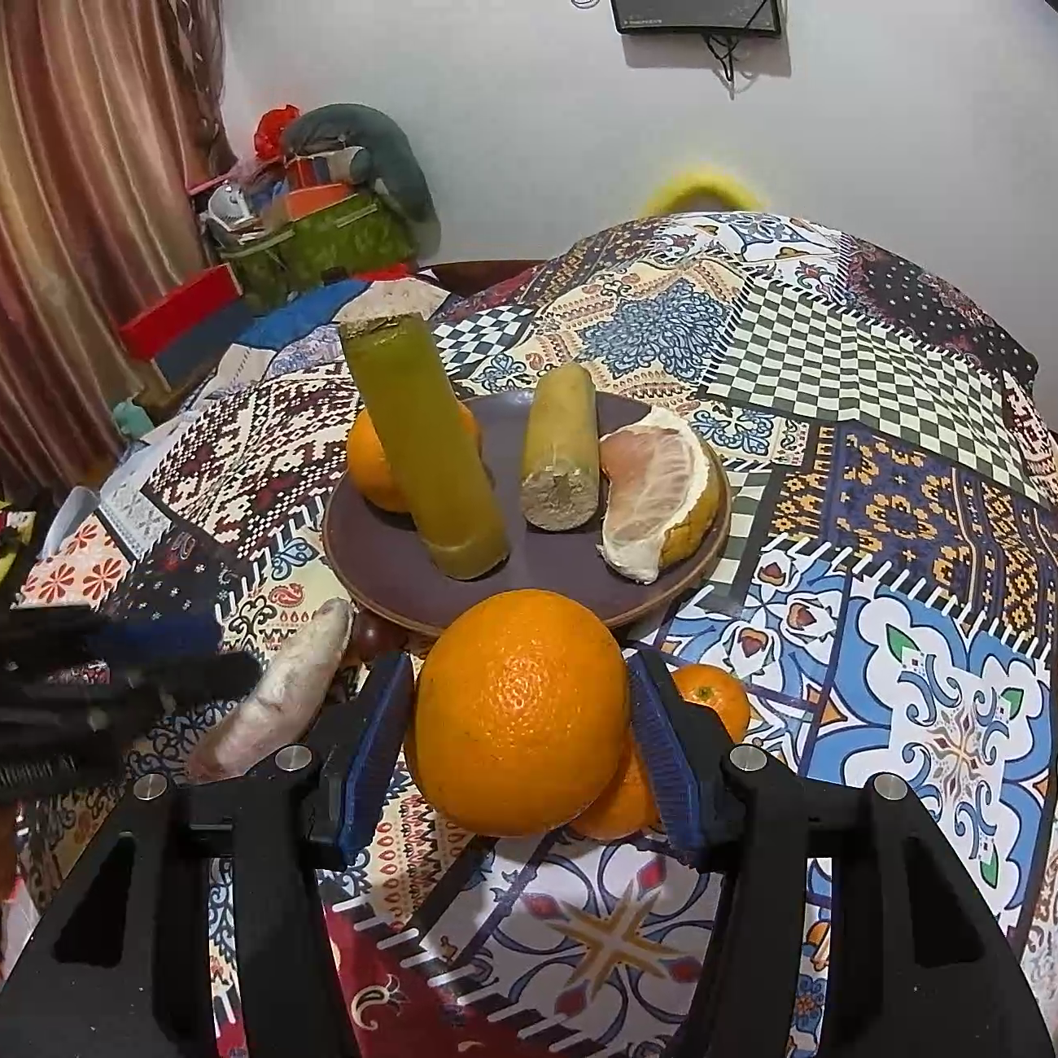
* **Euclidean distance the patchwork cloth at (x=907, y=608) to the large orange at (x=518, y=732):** 17.4 cm.
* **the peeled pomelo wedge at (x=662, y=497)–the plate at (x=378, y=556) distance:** 12.7 cm.
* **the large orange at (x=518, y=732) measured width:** 4.8 cm.
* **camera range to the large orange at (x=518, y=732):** 9.7 cm.
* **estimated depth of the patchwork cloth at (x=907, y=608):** 16.1 cm.
